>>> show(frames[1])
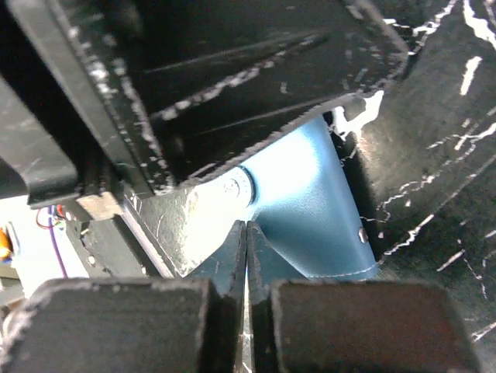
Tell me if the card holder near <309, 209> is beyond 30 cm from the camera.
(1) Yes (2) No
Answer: (2) No
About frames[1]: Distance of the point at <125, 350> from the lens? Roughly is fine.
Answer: 3 cm
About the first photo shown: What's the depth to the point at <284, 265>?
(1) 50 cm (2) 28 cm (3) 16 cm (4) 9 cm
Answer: (4) 9 cm
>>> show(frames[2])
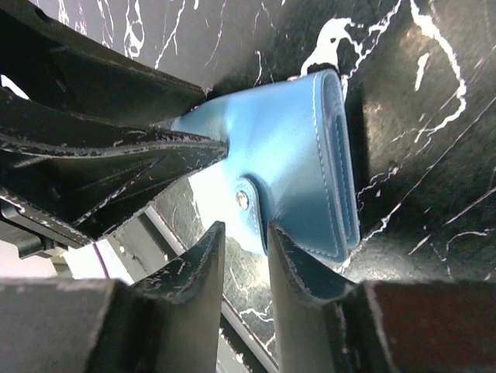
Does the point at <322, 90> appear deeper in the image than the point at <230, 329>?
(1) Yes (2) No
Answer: (2) No
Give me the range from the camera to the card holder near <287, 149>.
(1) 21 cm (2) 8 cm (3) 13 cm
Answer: (3) 13 cm
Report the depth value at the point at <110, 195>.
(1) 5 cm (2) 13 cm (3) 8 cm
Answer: (2) 13 cm
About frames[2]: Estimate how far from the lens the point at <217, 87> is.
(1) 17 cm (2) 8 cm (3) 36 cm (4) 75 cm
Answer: (1) 17 cm
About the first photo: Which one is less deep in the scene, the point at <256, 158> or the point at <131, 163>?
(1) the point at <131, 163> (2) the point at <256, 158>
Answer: (1) the point at <131, 163>
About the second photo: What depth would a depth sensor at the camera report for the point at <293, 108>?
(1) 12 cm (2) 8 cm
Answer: (1) 12 cm
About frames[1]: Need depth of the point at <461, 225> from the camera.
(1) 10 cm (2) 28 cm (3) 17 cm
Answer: (1) 10 cm
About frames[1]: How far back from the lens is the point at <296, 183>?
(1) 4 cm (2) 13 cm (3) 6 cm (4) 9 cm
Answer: (2) 13 cm
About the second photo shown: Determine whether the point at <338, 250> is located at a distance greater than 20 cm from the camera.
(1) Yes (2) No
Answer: (2) No
